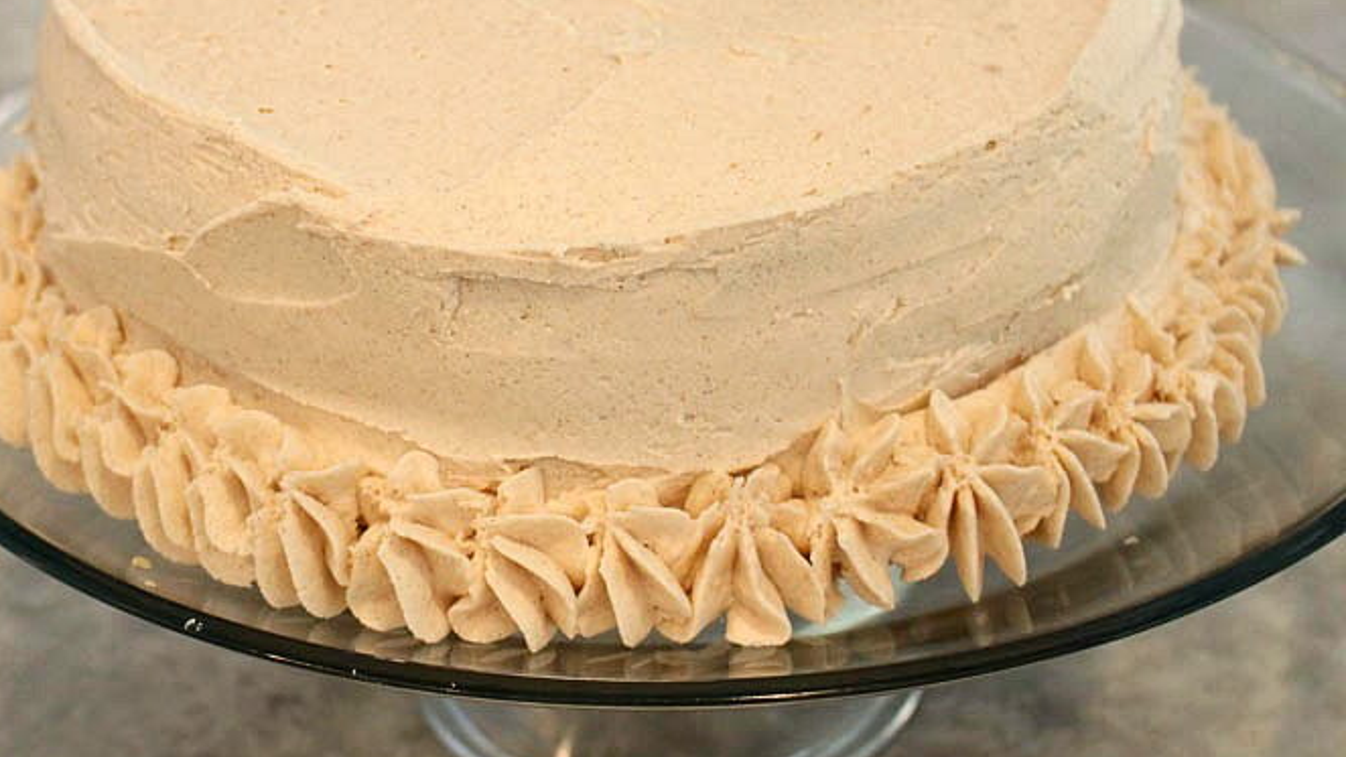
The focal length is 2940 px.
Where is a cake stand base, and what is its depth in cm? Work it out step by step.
Location: (666, 751)
Edges: (451, 751), (902, 727)
Size in the image = √((902 − 451)² + (751 − 727)²) = 452 px
Physical size ≈ 10.1 cm
Depth = focal length × physical size / size in the image = 2940 × 10.1 / 452 = 65.7 cm
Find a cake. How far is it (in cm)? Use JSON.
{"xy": [630, 214], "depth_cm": 55.2}
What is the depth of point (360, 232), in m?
0.56
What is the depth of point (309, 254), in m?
0.57
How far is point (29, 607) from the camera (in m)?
0.72
